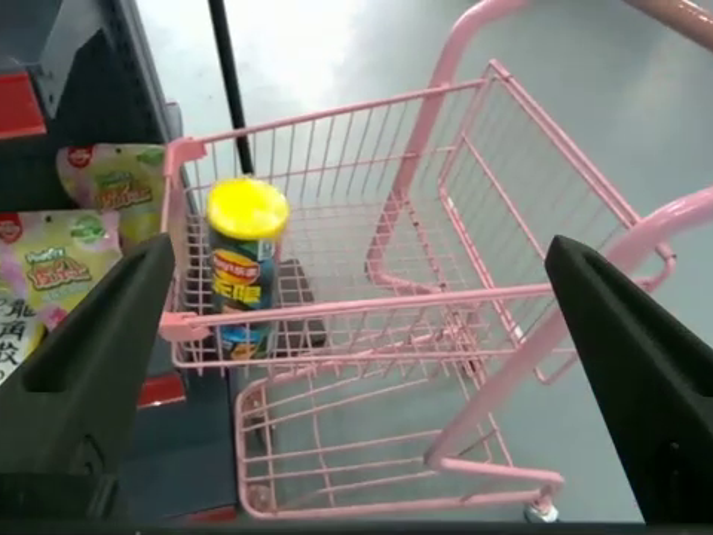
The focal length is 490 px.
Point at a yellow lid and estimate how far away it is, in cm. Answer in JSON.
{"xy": [248, 207], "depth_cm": 39.9}
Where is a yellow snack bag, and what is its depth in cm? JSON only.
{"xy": [49, 250], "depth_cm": 58.4}
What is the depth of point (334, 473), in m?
1.031
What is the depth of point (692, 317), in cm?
136.0
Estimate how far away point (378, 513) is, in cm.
93.6
